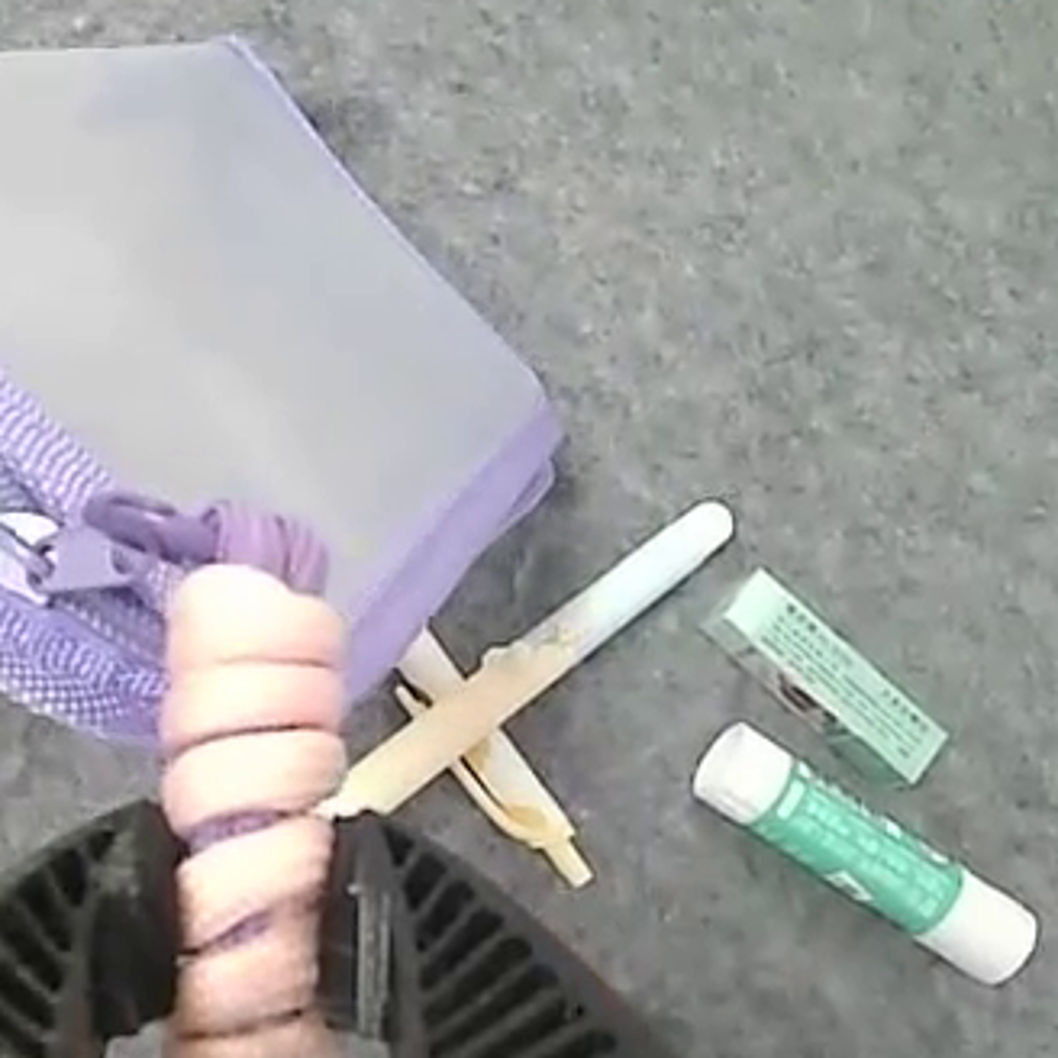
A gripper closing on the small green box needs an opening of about 1.9cm.
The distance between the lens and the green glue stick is 32.3cm.
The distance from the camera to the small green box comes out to 33.7cm.
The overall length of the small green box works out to 6.0cm.
